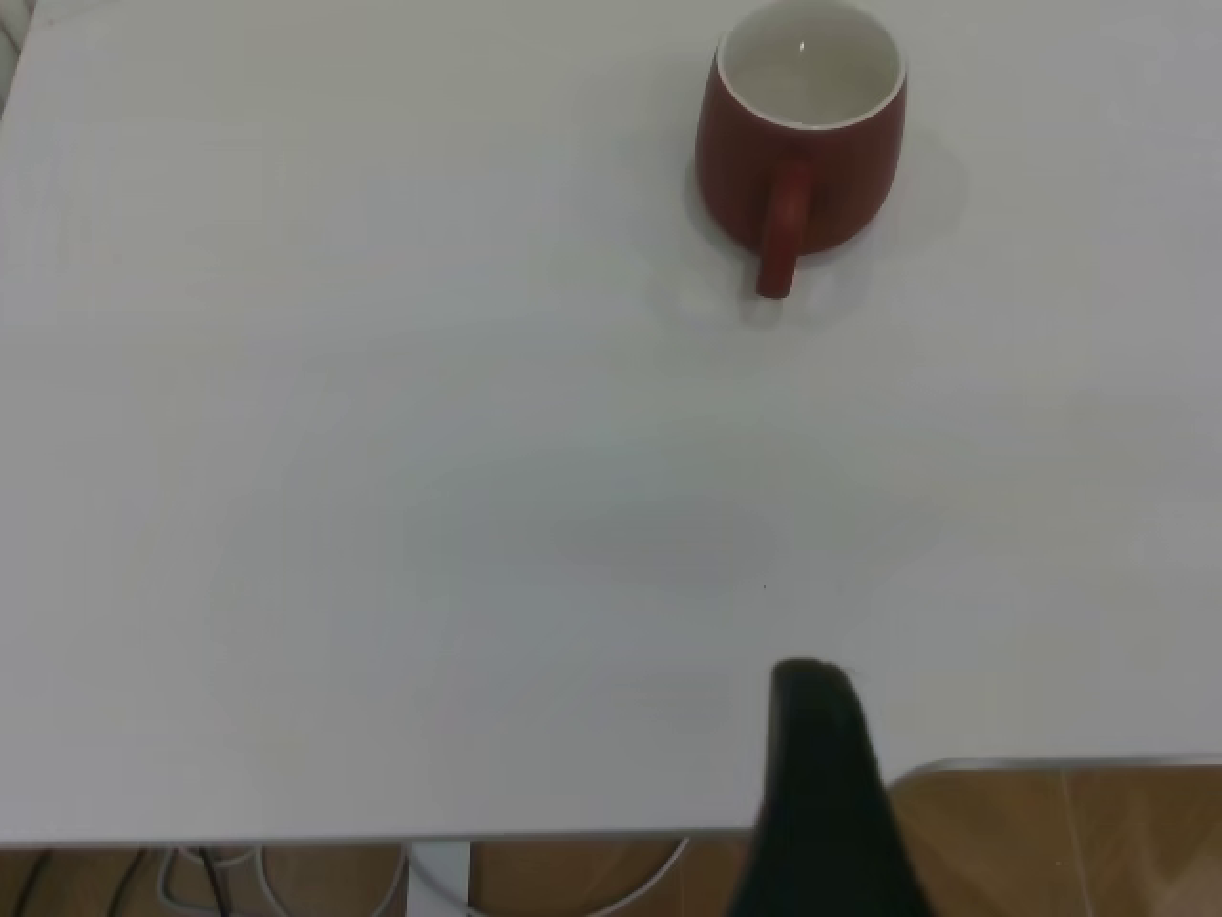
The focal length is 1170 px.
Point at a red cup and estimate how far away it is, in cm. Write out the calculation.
Pixel: (802, 136)
Edge pixels: (698, 128), (897, 168)
Apparent size = √((897 - 698)² + (168 - 128)²) = 203 px
True size ≈ 9.1 cm
Depth = focal length · true size / apparent size = 1170 · 9.1 / 203 = 52.4 cm
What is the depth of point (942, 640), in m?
0.467
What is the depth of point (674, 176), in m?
0.572
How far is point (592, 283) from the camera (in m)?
0.545
